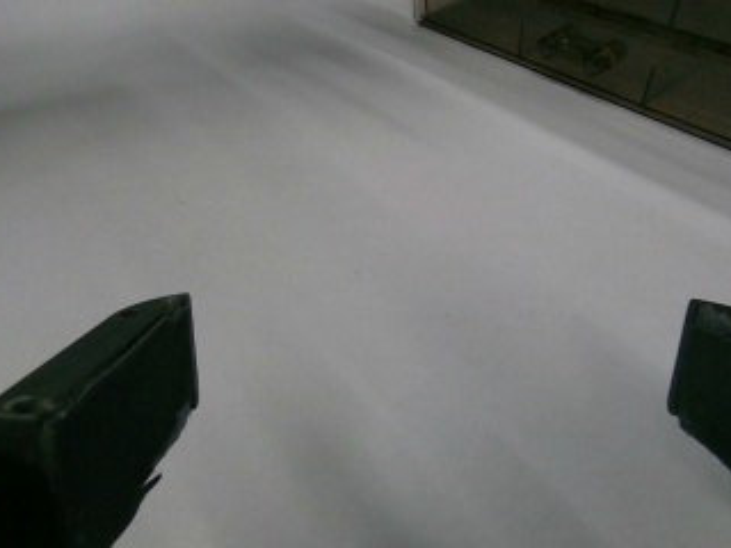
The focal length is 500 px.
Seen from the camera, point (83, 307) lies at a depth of 7.5 in.
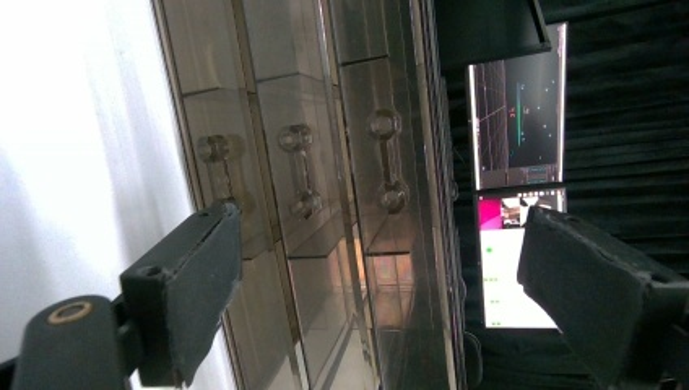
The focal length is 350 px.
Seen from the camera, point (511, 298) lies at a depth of 61.3 in.
